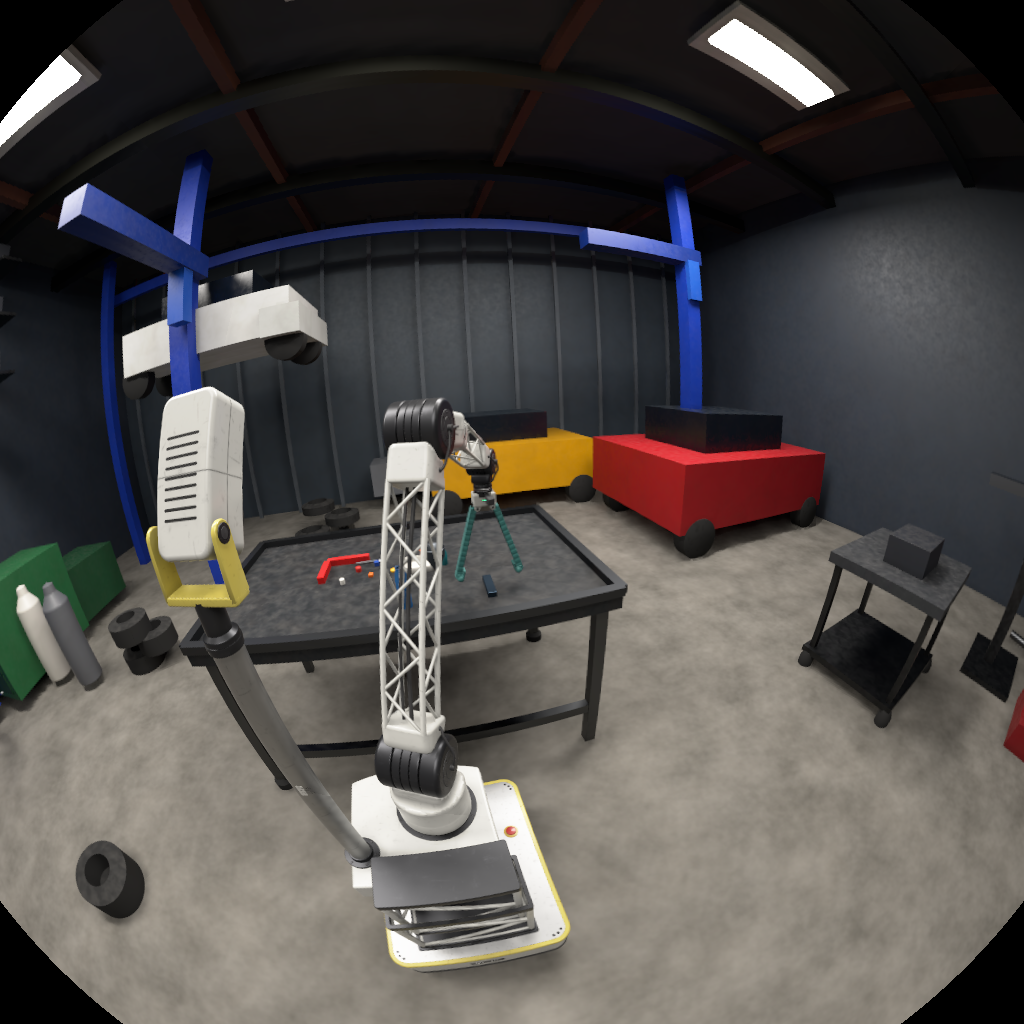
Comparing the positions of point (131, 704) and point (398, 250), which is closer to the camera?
point (131, 704)

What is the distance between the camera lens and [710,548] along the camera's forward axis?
138.06 inches

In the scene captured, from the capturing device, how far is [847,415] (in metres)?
3.361

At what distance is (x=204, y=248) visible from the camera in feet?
11.737

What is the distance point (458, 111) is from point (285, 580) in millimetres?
4170

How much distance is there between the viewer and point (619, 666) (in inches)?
82.84

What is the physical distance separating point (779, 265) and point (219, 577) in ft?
24.719

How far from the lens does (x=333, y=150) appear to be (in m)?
2.479

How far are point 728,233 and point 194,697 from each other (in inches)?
324.58

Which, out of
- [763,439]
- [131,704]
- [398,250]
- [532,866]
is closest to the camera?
[532,866]

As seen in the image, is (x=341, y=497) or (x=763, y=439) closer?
(x=763, y=439)

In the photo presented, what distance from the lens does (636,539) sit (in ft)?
12.642

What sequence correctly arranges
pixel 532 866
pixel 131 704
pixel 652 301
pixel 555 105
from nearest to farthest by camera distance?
1. pixel 532 866
2. pixel 131 704
3. pixel 555 105
4. pixel 652 301

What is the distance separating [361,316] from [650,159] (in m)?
4.468

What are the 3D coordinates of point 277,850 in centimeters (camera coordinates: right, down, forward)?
(-96.3, 139.1, 94.3)

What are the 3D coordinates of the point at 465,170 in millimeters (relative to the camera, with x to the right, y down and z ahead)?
(-507, -3724, 3051)

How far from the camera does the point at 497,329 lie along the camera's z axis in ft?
17.969

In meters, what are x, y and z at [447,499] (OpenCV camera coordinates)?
(-0.773, -0.150, 4.602)

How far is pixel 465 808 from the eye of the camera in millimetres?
723

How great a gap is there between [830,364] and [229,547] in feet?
18.381

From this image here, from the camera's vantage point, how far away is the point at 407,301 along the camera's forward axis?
16.427 feet

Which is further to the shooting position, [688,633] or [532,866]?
[688,633]

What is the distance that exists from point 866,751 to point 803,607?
143.6 centimetres
